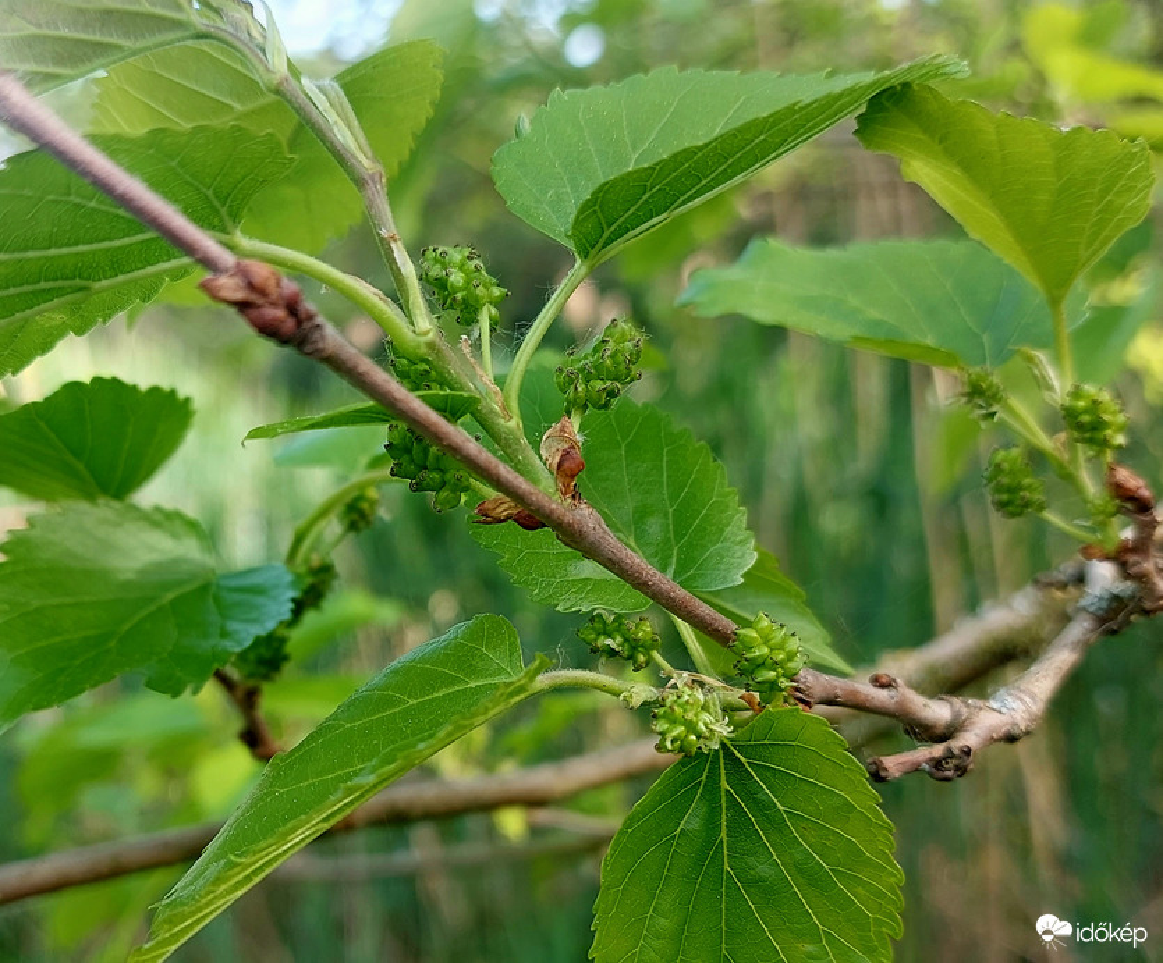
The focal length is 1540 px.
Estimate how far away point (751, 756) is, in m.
0.21
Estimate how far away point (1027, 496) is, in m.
0.27
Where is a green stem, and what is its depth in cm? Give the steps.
Position in the image: (333, 281)
Opposite edges: (220, 234), (418, 341)
Span in the image = √((418 − 220)² + (341 − 234)²) = 225 px
True span ≈ 2.8 cm
Depth = focal length × true span / span in the image = 1540 × 2.8 / 225 = 19.2 cm
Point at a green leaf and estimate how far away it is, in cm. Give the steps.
Position in the image: (669, 145)
Opposite edges: (502, 195), (953, 61)
Span in the image = √((953 − 502)² + (195 − 61)²) = 470 px
True span ≈ 6.7 cm
Depth = focal length × true span / span in the image = 1540 × 6.7 / 470 = 22.0 cm
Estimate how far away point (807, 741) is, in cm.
20.4
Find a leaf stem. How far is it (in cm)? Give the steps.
Position in the image: (541, 334)
Opposite edges: (504, 402), (578, 260)
Span in the image = √((578 − 504)² + (402 − 260)²) = 160 px
True span ≈ 2.1 cm
Depth = focal length × true span / span in the image = 1540 × 2.1 / 160 = 20.2 cm
